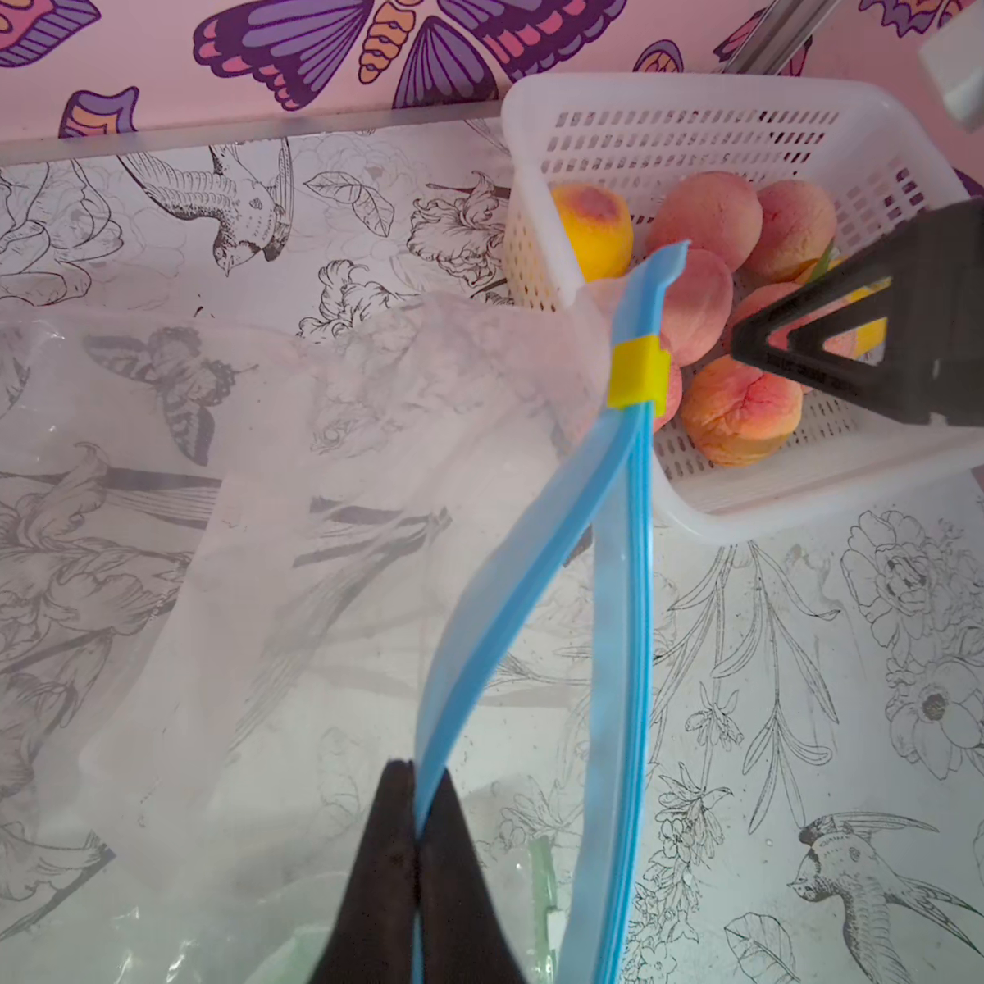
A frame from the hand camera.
Can you see if the white basket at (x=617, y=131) is left of the fingertips? Write 1 for yes and 0 for no.
=> 0
Robot, how far forward along the gripper's axis is the white basket from your fingertips in metres? Answer in a sentence.
=> Ignoring sideways offset, the white basket is ahead of the fingertips along the approach axis by 0.332 meters.
To aim straight at the white basket, how far up or down in the gripper's own frame should the gripper travel in metres? Answer in a sentence.
=> The gripper's vertical error to the white basket, expressed in its own frame, is 0.115 meters up.
